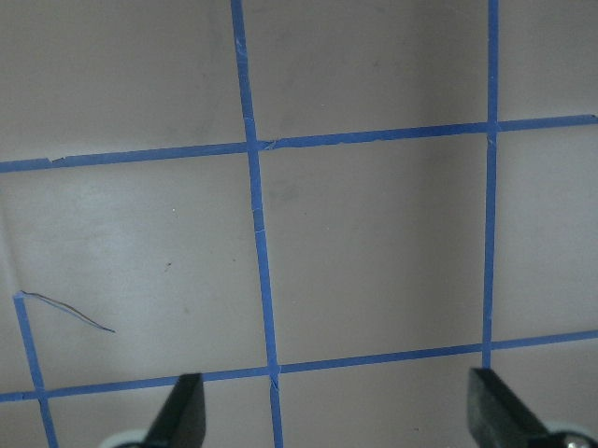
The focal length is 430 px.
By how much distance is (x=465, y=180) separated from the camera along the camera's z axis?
440 mm

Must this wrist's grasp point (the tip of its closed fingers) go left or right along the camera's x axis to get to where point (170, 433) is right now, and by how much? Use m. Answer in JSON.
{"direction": "left", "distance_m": 0.045}

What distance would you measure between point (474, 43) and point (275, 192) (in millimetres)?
237

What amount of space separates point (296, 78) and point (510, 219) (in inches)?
10.34

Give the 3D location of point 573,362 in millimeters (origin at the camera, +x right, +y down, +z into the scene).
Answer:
(313, 160, 497)

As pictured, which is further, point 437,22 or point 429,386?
point 429,386

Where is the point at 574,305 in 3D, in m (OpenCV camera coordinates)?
(0.303, 0.091, 0.481)

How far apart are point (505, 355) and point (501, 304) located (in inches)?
2.45

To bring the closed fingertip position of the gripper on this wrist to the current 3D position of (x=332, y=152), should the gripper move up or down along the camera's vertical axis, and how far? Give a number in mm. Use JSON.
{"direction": "up", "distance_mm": 127}

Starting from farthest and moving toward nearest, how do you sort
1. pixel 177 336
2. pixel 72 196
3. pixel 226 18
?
pixel 177 336
pixel 72 196
pixel 226 18

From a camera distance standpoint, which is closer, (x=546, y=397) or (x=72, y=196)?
(x=72, y=196)

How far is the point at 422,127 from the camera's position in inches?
16.74

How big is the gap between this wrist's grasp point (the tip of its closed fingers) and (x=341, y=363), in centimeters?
33.1

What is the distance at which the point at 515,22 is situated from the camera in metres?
0.410

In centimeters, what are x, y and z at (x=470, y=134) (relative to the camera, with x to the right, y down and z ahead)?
(16.8, -8.8, 43.0)

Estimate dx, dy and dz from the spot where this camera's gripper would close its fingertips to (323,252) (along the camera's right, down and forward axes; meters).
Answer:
(0.012, -0.028, 0.286)

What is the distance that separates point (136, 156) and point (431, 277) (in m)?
0.321

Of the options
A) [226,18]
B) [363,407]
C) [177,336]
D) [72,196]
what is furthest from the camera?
[363,407]

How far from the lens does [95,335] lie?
17.65 inches

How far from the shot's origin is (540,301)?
1.563 feet

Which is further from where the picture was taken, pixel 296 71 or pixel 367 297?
pixel 367 297

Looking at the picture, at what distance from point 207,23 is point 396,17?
173 mm

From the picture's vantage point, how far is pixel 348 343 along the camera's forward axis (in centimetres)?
47.1

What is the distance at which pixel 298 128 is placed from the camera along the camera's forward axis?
41.7cm

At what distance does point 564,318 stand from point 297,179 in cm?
33.8

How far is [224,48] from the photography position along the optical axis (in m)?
0.396

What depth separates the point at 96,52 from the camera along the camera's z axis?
38.9 cm
